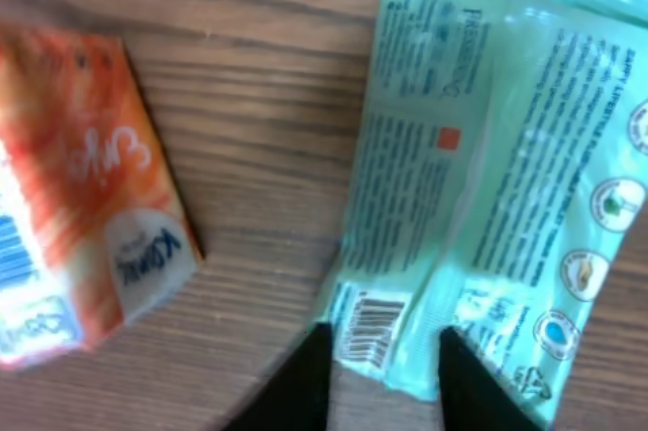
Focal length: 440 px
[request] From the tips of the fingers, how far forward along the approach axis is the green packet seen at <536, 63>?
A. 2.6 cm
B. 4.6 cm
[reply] A.
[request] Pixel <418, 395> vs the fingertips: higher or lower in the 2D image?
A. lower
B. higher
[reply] A.
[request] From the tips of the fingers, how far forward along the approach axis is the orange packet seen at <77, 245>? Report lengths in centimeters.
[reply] 1.1 cm.
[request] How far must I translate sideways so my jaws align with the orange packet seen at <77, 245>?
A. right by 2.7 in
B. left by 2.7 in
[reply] B.
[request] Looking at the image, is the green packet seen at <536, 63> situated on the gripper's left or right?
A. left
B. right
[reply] B.
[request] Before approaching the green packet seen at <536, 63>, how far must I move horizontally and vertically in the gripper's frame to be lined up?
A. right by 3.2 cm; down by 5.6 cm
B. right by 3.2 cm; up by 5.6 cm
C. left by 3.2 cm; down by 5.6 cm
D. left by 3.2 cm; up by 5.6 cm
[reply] B.
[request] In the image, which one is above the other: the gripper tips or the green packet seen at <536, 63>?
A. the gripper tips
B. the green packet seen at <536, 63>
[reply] B.
